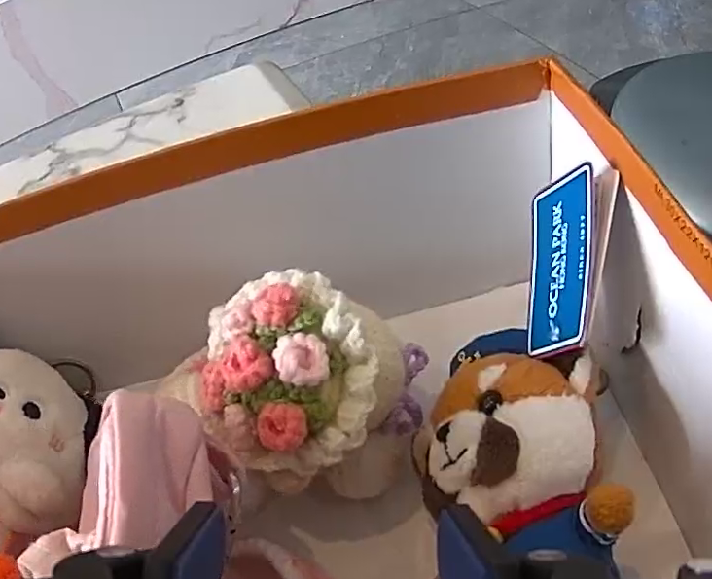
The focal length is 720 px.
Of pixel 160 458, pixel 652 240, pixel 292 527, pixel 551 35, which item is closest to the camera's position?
pixel 160 458

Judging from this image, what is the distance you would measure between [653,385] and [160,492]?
0.16 m

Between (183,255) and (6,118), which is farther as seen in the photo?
(6,118)

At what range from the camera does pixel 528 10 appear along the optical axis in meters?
1.47

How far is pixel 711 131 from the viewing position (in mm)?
403

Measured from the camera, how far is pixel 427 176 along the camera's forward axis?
0.909ft

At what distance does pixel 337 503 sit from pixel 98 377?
0.12m

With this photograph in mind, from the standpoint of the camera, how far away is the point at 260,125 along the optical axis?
249 millimetres

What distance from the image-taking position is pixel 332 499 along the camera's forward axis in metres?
0.26

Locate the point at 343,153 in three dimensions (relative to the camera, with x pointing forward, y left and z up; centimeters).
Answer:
(26.2, 0.4, 4.9)

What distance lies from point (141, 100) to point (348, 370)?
1.36 metres

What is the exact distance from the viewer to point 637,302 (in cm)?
22.7

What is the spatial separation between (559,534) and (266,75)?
1.397 ft

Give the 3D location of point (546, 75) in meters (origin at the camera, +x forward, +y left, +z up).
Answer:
(0.257, -0.070, 0.080)

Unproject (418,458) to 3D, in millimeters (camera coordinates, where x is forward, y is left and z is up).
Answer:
(247, -22, -58)

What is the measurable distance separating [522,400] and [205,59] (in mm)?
1459

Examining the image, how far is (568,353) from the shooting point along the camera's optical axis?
0.22 meters

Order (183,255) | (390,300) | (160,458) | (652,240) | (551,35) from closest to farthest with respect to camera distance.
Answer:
(160,458)
(652,240)
(183,255)
(390,300)
(551,35)

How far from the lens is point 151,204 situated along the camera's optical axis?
258mm

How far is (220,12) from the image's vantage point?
1474 mm

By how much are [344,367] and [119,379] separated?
13.9 centimetres

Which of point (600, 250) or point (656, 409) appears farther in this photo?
point (656, 409)

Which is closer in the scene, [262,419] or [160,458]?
[160,458]
